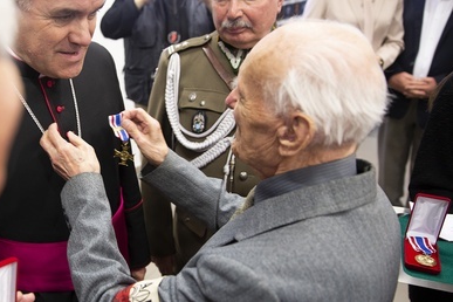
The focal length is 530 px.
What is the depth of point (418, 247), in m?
1.474
